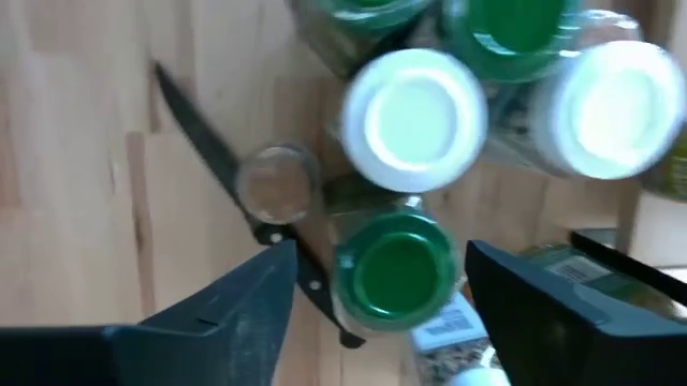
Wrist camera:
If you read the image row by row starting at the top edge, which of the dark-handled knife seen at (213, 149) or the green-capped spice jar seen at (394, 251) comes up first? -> the dark-handled knife
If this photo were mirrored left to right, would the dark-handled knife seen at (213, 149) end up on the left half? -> no
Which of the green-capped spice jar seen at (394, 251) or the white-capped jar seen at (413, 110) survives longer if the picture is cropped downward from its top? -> the green-capped spice jar
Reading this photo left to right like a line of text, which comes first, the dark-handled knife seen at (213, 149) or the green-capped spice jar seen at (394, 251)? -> the dark-handled knife
